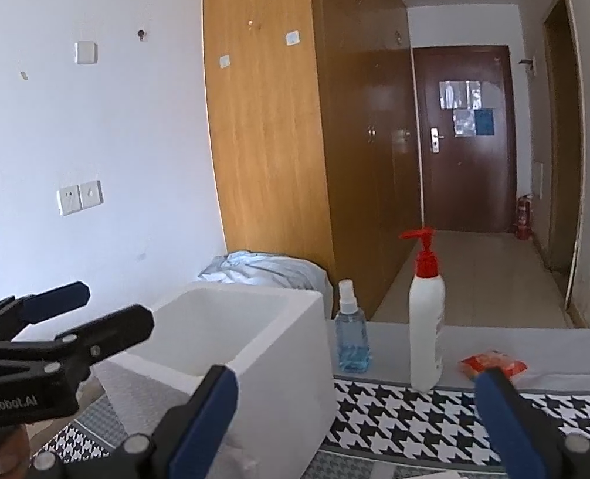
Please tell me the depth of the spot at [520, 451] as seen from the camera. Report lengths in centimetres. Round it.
The range from the camera to the spot at [520, 451] is 6 cm.

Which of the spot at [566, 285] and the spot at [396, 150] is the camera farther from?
Comparing the spot at [566, 285] with the spot at [396, 150], the object at greater depth is the spot at [396, 150].

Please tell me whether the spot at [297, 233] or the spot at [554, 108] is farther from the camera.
When the spot at [297, 233] and the spot at [554, 108] are compared by camera distance, the farther is the spot at [554, 108].

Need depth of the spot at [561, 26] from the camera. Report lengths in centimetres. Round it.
From the lens, the spot at [561, 26] is about 163 cm away.

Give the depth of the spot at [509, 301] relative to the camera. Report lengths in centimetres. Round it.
From where the picture was taken, the spot at [509, 301] is about 191 cm away.

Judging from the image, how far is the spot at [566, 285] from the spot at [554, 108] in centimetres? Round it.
The estimated distance from the spot at [554, 108] to the spot at [566, 285] is 125 cm.

